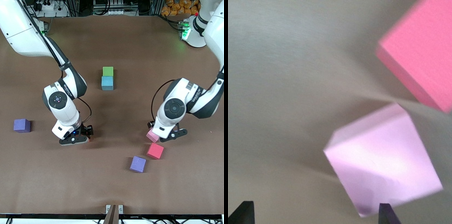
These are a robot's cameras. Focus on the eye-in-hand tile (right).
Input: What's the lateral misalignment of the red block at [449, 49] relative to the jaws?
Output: Right: 7.9 centimeters
